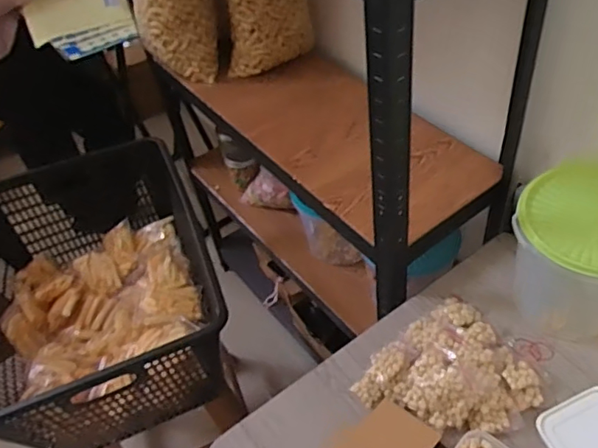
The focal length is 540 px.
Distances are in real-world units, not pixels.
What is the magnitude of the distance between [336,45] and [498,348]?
795 mm

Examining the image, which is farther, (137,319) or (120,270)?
(120,270)

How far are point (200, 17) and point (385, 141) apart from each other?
67.5cm

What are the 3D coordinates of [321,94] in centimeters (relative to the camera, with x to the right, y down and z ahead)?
(5.5, -29.4, 122.1)

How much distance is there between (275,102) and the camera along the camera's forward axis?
3.982ft

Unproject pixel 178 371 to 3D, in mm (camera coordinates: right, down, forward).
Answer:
(-200, 251, 949)

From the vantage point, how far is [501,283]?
87.3cm

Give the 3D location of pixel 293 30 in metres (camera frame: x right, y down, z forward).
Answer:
(-0.009, -0.425, 1.191)

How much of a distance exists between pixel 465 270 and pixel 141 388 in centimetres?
58.4

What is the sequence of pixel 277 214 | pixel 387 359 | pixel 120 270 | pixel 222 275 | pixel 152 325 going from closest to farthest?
1. pixel 387 359
2. pixel 152 325
3. pixel 120 270
4. pixel 277 214
5. pixel 222 275

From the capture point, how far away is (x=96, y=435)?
1.018 metres

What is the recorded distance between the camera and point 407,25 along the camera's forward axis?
0.579 meters

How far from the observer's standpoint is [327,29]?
1.240m

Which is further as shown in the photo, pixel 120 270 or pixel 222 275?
pixel 222 275

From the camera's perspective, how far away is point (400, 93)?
63.1 cm

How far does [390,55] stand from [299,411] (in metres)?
0.508

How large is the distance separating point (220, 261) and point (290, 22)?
973 millimetres

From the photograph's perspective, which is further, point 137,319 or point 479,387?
point 137,319

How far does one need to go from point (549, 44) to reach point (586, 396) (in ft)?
1.687

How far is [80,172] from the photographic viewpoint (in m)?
1.287

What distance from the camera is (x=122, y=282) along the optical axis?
1.258 meters

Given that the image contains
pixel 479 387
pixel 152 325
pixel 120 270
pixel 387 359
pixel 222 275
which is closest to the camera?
pixel 479 387

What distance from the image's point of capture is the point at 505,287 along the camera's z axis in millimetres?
863
